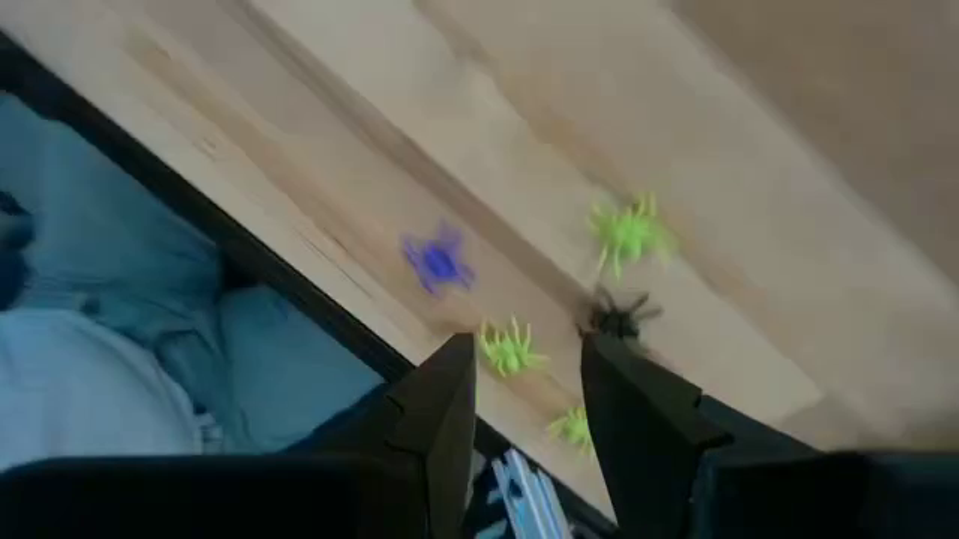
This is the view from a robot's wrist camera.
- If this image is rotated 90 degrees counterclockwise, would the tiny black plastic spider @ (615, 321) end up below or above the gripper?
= above
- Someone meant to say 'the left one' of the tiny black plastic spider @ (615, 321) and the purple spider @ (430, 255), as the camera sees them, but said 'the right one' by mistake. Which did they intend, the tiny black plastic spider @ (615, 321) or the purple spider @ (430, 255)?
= the purple spider
